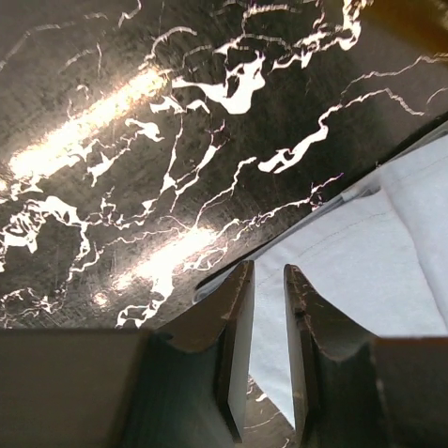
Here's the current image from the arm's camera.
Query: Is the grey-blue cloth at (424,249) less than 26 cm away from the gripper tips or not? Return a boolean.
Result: True
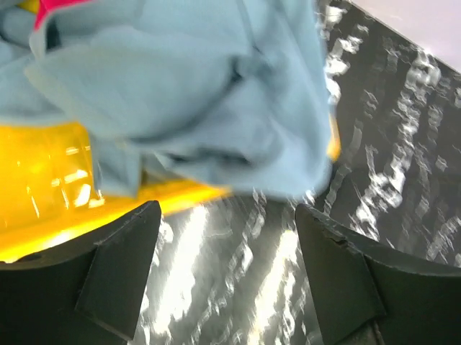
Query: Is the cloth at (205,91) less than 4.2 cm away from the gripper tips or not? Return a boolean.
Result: False
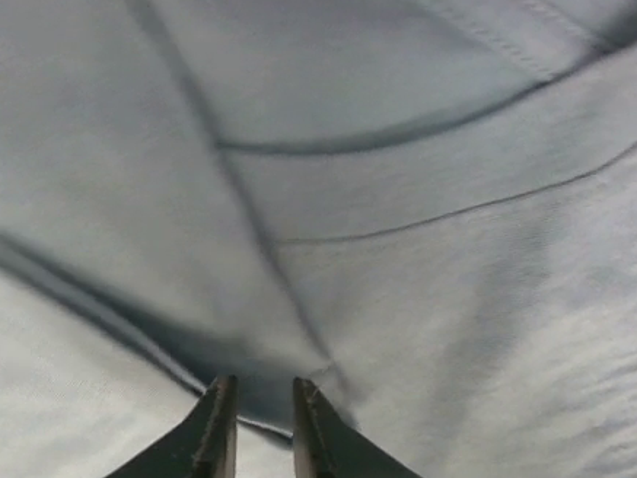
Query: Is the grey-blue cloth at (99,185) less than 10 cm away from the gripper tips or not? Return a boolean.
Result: True
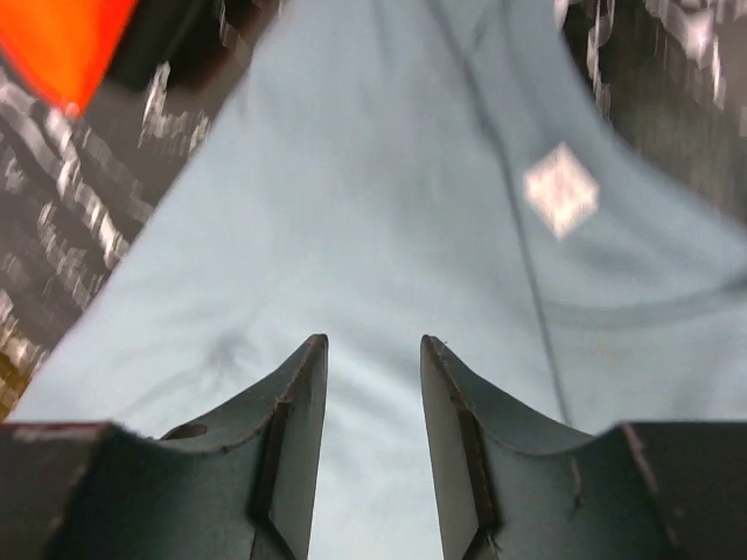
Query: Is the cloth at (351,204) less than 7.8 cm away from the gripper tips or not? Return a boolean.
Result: False
